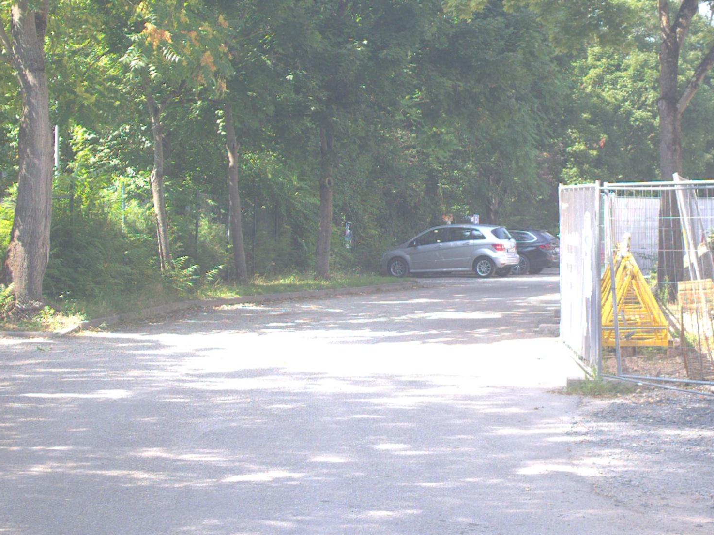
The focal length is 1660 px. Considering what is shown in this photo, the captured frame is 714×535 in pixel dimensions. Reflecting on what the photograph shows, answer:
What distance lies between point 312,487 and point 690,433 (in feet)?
12.6

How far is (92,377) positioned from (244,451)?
5716 mm

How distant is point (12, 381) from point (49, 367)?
60.3 inches

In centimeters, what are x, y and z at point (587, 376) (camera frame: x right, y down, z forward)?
(244, 115, 1760)

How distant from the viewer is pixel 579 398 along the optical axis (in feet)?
50.9

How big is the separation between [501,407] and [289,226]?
94.4 ft

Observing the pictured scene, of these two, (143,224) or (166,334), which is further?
(143,224)

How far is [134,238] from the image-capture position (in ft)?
82.6

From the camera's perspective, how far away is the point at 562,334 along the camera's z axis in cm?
2270

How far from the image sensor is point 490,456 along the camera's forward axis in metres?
11.8

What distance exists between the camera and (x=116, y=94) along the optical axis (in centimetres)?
2551

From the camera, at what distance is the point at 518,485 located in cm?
1054

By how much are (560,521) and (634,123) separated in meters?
62.9

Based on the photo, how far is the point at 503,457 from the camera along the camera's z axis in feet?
38.4

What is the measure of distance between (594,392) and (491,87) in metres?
21.1

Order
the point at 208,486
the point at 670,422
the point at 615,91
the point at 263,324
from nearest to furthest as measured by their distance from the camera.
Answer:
the point at 208,486 < the point at 670,422 < the point at 263,324 < the point at 615,91

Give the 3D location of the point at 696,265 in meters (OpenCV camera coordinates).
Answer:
(4.84, -0.03, 23.68)

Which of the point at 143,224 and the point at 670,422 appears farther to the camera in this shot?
the point at 143,224

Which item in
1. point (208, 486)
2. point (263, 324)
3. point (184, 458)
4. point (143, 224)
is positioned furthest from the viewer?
point (143, 224)

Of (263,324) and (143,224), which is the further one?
(143,224)

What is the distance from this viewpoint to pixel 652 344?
1636 centimetres

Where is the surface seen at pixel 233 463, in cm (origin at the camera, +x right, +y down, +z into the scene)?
(-83, 131, 1121)

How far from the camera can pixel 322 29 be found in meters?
27.7
